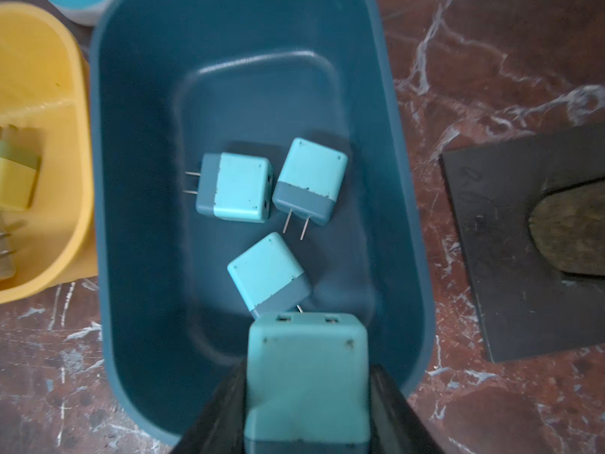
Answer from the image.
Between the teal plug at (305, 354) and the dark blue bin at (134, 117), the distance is 18 cm.
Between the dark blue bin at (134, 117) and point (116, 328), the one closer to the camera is point (116, 328).
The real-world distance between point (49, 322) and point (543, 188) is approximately 39 cm.
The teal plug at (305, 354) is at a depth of 8 cm.
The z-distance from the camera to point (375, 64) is 14 cm.
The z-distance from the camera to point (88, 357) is 19 cm.
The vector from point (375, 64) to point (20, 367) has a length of 32 cm.
